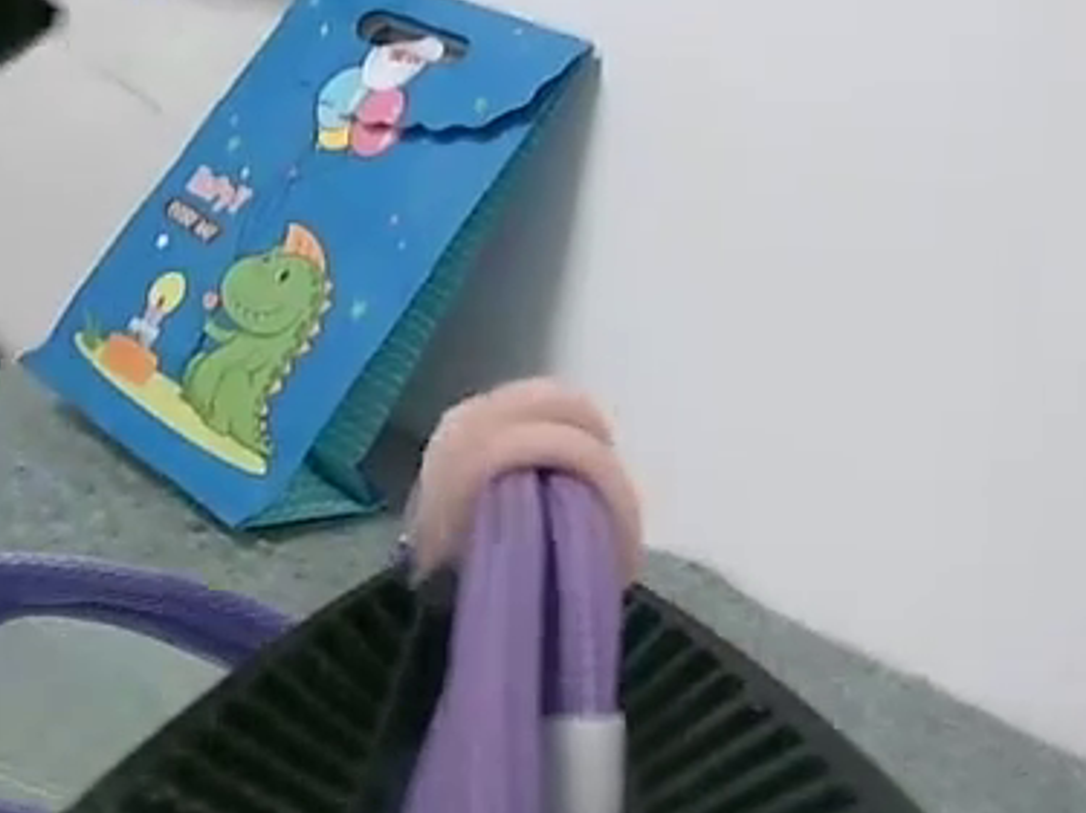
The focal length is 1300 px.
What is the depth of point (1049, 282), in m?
0.492
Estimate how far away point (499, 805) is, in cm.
9.6
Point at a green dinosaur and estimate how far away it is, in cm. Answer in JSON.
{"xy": [273, 296], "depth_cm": 60.5}
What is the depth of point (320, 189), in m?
0.623
